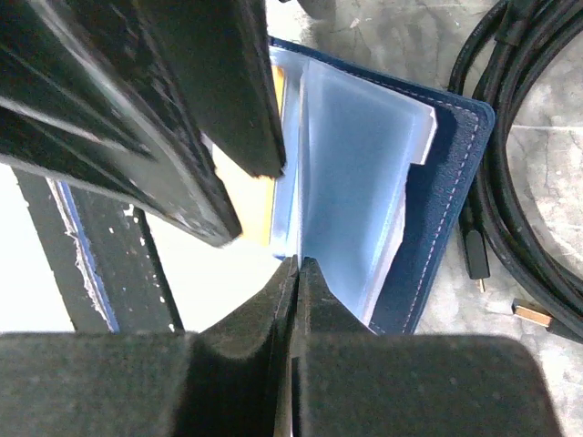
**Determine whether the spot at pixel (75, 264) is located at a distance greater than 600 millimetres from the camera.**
no

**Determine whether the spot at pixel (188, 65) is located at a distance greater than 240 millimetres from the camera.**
no

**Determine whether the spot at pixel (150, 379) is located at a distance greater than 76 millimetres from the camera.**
no

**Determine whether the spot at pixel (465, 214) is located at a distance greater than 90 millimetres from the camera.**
yes

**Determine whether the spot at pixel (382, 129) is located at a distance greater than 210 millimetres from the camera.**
no

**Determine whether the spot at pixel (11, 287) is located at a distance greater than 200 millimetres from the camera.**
yes

